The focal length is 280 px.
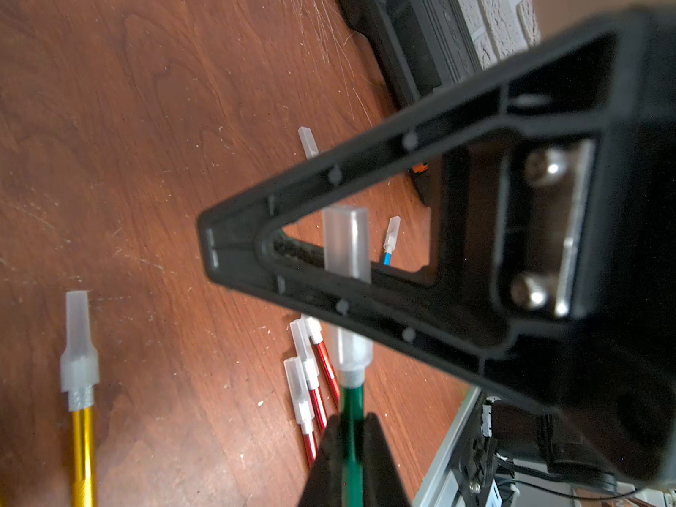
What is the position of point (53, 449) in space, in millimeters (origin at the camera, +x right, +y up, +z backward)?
(-120, -77, -124)

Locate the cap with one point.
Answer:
(346, 244)

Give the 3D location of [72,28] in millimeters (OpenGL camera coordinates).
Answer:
(-146, 117, -170)

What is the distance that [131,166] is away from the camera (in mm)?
171

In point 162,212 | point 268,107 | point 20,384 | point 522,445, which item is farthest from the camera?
point 522,445

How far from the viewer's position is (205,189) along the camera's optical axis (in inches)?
7.73

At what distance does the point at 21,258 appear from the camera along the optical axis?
13.4 centimetres

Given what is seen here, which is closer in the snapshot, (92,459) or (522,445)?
(92,459)

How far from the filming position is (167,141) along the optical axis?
188 mm

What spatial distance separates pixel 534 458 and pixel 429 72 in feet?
1.456

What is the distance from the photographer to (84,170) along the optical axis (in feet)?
0.514

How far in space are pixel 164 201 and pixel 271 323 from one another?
0.097 metres

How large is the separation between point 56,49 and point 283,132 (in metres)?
0.137

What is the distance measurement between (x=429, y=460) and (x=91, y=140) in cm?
36.2

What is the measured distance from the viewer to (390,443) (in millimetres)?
251

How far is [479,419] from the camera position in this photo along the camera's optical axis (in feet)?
1.130

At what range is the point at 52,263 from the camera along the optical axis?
14.0 cm

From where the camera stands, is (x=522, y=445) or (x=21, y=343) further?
(x=522, y=445)
